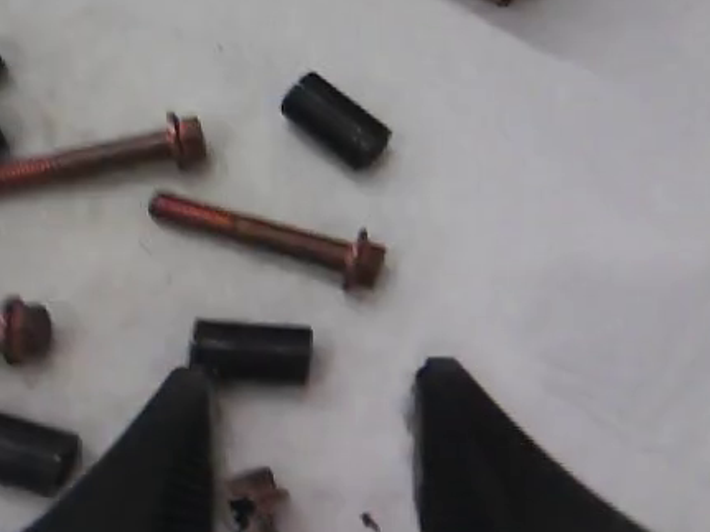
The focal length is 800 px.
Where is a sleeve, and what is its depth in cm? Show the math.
Position in the image: (252, 351)
Edge pixels: (190, 349), (311, 354)
Size in the image = sqrt((311 - 190)^2 + (354 - 349)^2) = 121 px
Real size: about 3.3 cm
Depth = focal length * real size / size in the image = 800 * 3.3 / 121 = 21.8 cm
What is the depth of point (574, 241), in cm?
25.2
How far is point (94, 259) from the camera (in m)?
0.24
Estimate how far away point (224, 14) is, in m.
0.27
